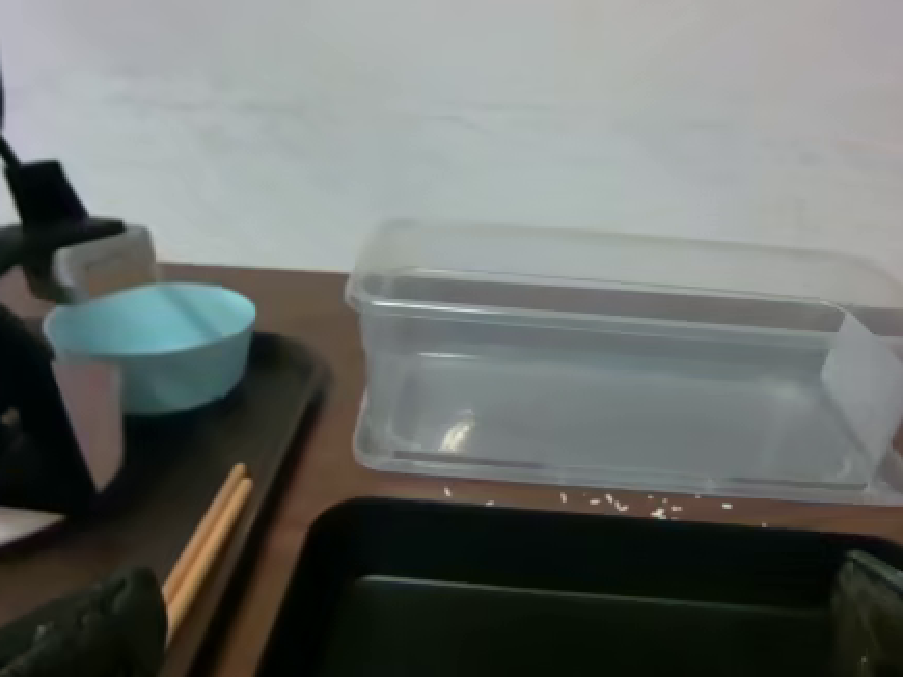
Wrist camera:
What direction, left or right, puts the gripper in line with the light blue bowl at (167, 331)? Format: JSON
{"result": "left"}

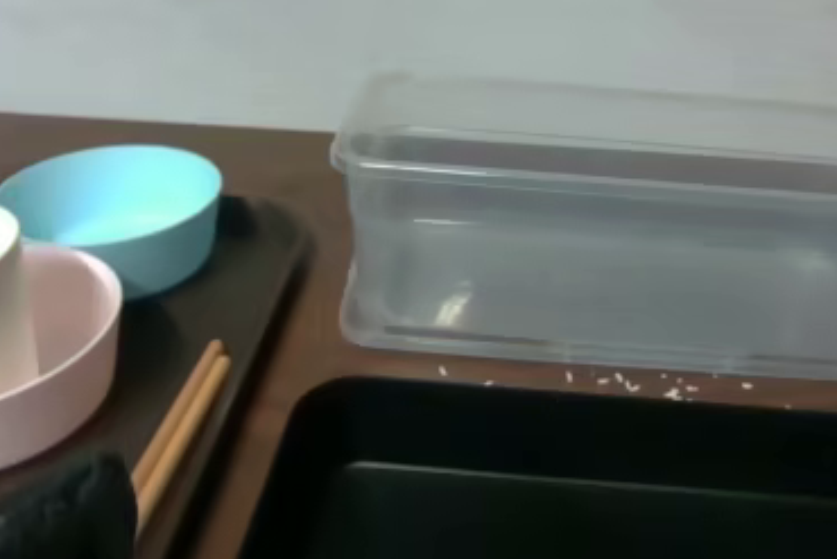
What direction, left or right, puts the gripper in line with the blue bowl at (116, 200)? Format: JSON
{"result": "left"}

